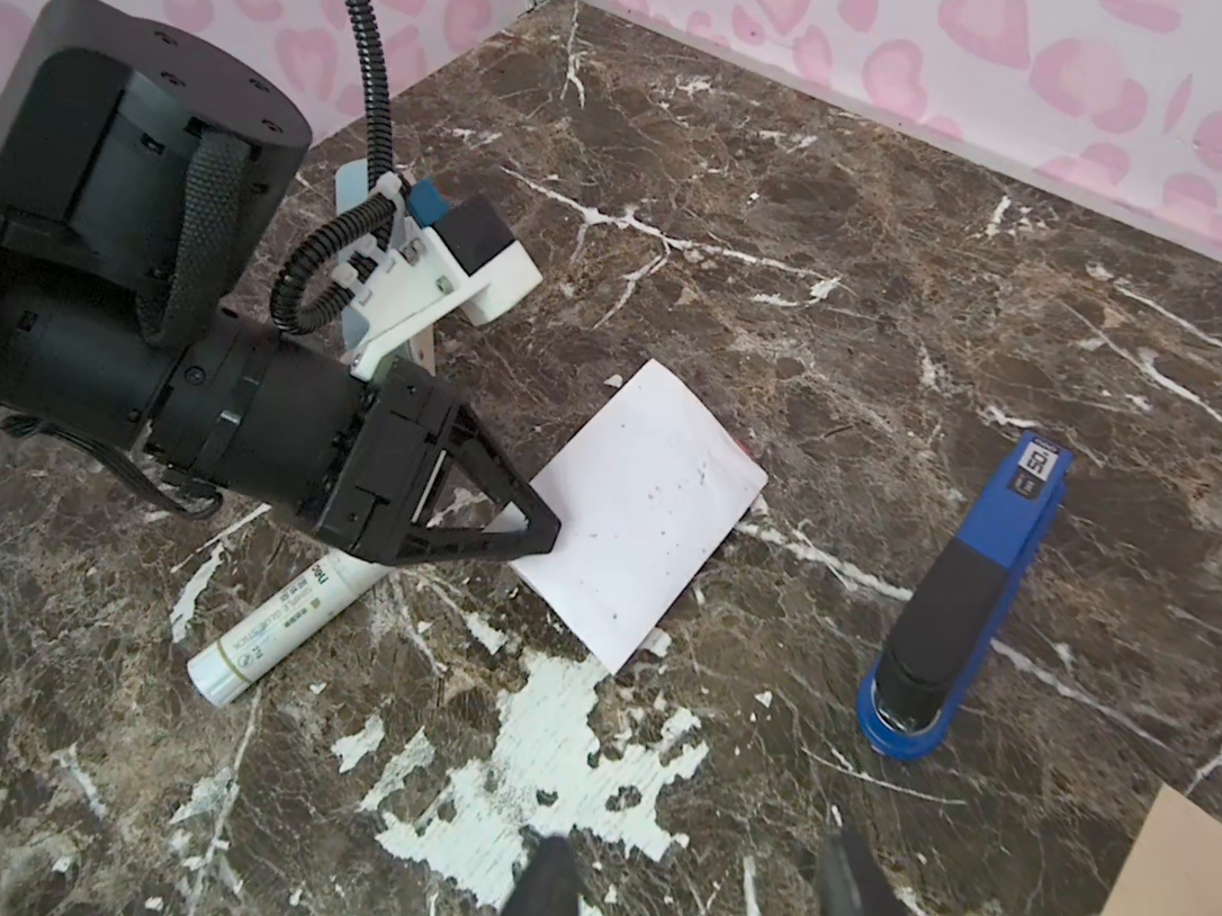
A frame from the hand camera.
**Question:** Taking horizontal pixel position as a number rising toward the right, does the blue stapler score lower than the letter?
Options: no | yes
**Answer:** no

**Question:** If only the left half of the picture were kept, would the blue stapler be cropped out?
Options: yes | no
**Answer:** yes

